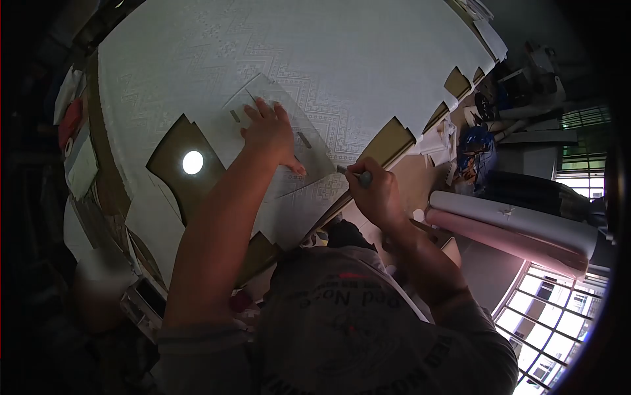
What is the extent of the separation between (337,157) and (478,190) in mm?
1844

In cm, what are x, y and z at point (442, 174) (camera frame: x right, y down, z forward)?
(113.4, -15.8, 149.0)

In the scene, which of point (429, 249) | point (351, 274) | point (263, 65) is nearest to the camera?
point (429, 249)

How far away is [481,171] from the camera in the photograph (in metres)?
1.385

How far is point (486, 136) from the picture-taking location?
52.70 inches

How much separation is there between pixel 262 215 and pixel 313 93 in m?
0.289

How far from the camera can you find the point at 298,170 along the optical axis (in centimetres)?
40.0

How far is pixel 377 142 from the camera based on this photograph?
43.8cm

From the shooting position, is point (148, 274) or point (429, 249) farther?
point (148, 274)

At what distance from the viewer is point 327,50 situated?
41.6 cm

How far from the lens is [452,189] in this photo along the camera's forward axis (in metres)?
1.434

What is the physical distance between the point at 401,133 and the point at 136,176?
0.678 m

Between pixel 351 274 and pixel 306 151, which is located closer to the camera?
pixel 351 274

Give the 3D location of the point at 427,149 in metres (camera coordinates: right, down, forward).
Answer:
(0.928, -0.348, 1.403)

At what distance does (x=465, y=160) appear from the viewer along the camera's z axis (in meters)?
1.475

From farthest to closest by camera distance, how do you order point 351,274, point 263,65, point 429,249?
point 263,65 → point 351,274 → point 429,249

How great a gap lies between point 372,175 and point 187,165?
5.966 feet

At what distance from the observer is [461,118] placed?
61.05 inches

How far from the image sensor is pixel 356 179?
34.0 centimetres

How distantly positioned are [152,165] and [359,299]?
0.524m

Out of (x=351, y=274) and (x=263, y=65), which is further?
(x=263, y=65)

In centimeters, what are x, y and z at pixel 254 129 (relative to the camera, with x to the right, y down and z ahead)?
(-10.0, -10.9, 32.6)

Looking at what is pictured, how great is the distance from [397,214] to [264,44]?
1.612ft
